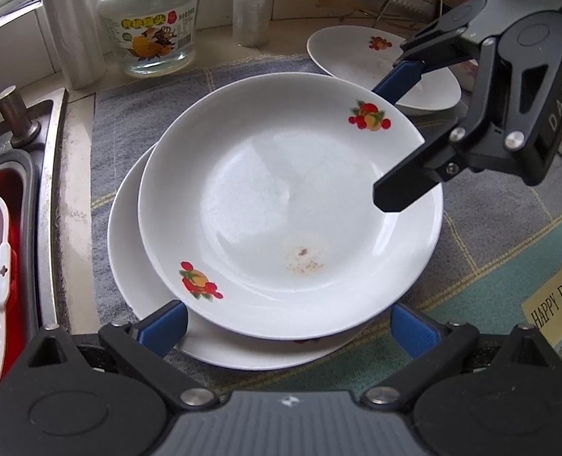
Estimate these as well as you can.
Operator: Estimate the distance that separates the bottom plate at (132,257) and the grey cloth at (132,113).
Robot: I'd say 6.9 inches.
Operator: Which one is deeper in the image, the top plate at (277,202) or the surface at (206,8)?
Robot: That's the surface at (206,8).
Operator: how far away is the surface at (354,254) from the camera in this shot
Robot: I'd estimate 6.8 inches.
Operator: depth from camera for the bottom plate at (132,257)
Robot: Estimated at 6.2 inches.
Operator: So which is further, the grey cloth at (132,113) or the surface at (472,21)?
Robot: Looks like the grey cloth at (132,113).
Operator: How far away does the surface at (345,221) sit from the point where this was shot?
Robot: I'd say 7.2 inches.
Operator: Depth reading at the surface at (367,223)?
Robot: Roughly 7.1 inches.
